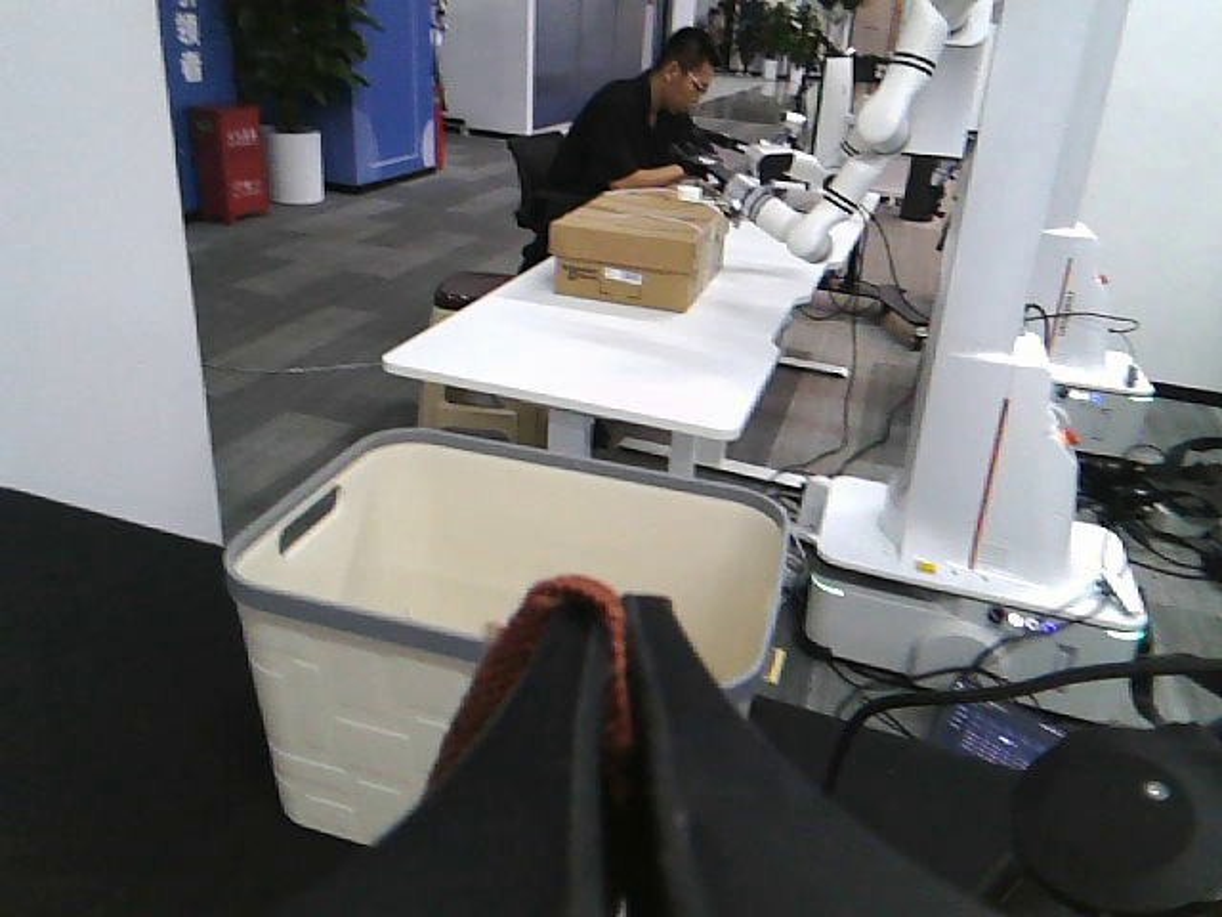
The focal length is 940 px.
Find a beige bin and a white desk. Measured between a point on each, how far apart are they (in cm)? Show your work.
Beige bin: pixel (480, 575), depth ≈ 80.6 cm
White desk: pixel (611, 352), depth ≈ 161.4 cm
Offset in the image plane ≈ 27.3 cm
Depth offset = 161.4 - 80.6 = 80.8 cm
Straight-line distance = sqrt(offset in the image plane^2 + depth offset^2) = sqrt(27.3^2 + 80.8^2) = 85.3 cm
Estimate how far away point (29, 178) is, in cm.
113.9
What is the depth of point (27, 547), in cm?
96.3
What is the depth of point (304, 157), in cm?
516.9
